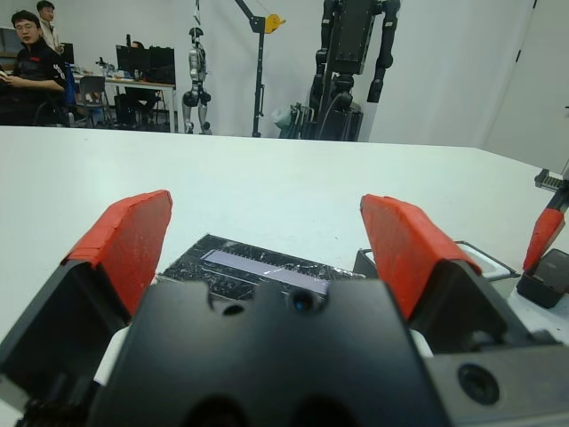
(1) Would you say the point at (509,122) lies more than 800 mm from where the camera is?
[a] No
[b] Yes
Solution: [b] Yes
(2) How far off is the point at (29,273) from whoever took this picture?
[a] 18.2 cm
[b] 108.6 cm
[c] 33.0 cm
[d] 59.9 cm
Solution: [a] 18.2 cm
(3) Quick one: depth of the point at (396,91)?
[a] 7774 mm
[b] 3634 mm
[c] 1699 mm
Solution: [c] 1699 mm
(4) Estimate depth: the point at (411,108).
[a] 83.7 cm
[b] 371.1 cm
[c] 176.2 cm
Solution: [c] 176.2 cm
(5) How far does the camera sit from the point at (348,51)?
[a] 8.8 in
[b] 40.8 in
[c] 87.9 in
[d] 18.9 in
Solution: [b] 40.8 in
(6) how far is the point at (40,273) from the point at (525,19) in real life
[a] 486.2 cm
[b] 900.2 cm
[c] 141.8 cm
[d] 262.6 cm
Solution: [d] 262.6 cm
